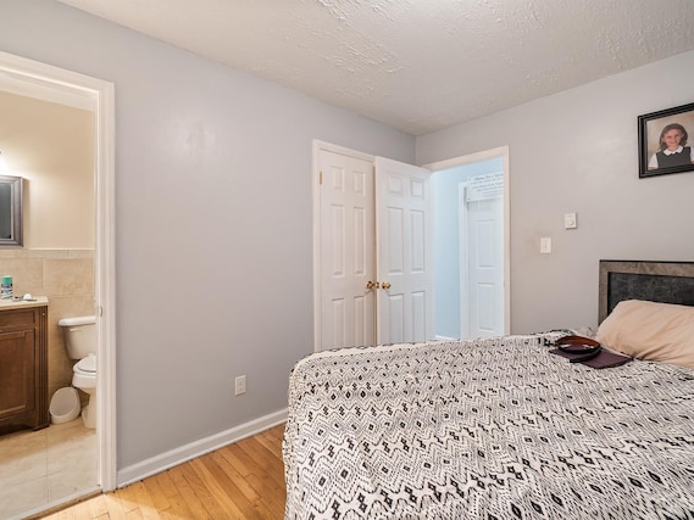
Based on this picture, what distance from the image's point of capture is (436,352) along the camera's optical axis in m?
1.66

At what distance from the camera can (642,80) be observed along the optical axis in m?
2.10

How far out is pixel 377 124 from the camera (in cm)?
315

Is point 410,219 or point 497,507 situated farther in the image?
point 410,219

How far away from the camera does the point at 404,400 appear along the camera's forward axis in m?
1.17

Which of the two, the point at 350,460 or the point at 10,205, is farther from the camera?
the point at 10,205

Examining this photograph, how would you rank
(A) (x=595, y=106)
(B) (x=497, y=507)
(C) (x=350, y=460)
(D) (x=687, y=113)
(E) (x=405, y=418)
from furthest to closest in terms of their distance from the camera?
(A) (x=595, y=106) > (D) (x=687, y=113) > (E) (x=405, y=418) > (C) (x=350, y=460) > (B) (x=497, y=507)

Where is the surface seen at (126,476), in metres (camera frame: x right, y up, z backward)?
(-1.19, -1.18, -1.85)

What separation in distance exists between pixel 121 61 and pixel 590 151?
307 cm

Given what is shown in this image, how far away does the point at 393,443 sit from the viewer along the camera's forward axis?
0.90 meters

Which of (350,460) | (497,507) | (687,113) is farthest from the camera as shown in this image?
(687,113)

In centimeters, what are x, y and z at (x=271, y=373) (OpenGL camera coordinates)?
(-55, -84, -246)

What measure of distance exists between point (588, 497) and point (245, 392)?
2090 millimetres

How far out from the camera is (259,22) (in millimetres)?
1790

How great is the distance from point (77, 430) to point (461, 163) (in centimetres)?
385

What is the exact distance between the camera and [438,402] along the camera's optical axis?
1.15 metres

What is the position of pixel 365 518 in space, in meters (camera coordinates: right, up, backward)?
(0.04, -0.54, -0.68)

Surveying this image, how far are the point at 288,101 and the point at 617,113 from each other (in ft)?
7.76

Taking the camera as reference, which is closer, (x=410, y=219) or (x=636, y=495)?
(x=636, y=495)

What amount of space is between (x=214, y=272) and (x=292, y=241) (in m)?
0.62

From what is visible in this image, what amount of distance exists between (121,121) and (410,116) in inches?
87.1

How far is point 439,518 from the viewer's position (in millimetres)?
658

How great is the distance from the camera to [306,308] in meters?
2.64
